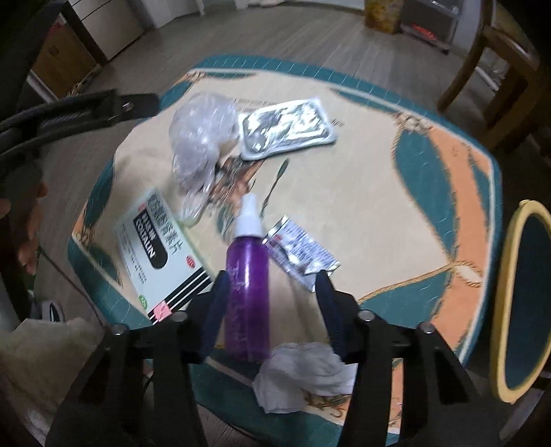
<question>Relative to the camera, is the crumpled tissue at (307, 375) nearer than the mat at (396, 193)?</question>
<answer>yes</answer>
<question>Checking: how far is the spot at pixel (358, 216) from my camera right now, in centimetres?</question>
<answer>It's about 16.9 centimetres away.</answer>
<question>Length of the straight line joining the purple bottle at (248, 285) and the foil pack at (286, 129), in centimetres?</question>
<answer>I'd say 14.9 centimetres.</answer>
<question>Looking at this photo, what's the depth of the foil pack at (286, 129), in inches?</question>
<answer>The foil pack at (286, 129) sits about 7.6 inches away.</answer>
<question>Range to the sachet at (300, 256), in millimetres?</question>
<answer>157 millimetres or so.</answer>
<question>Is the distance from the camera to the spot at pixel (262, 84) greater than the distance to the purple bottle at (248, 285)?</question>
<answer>yes</answer>
